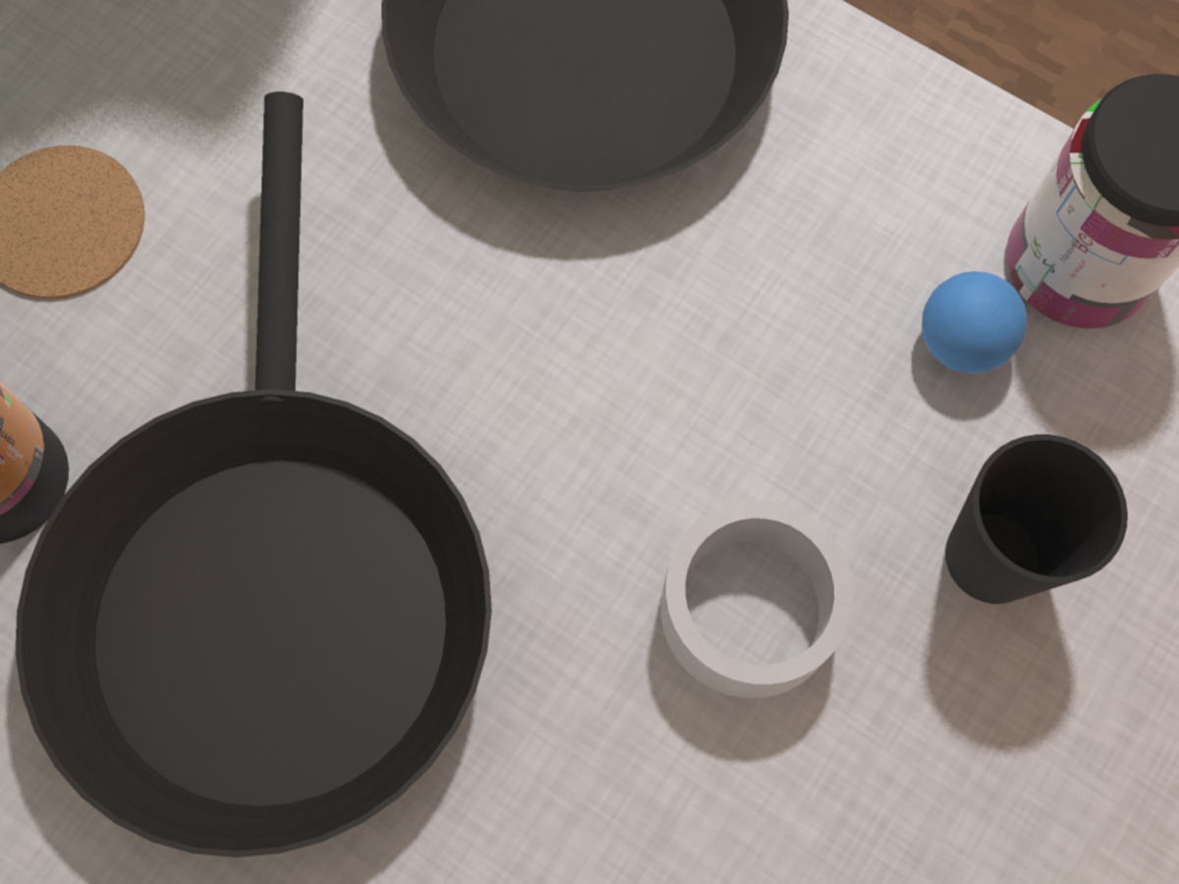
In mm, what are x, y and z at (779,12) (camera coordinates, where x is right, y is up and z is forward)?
(112, 254, 837)

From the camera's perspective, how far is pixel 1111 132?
0.70 m

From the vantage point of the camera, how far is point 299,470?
0.78 meters

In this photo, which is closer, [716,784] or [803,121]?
[716,784]

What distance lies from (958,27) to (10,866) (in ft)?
5.55

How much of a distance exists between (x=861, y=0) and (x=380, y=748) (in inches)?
61.15

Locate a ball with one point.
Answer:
[974, 322]

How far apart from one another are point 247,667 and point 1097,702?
451 mm

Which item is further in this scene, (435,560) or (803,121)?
(803,121)

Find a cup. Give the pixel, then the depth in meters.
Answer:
(1036, 520), 0.762 meters

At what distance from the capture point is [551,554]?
30.47 inches

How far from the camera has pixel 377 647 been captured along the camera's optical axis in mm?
753

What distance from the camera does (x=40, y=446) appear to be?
74.5cm

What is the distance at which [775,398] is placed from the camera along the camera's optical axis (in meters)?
0.80

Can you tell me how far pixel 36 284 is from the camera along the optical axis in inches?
32.21

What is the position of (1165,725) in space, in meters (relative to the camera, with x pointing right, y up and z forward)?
(0.304, -0.150, 0.747)

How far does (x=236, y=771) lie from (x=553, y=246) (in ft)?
1.13

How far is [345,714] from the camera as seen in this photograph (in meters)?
0.74

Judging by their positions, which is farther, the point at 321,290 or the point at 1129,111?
the point at 321,290
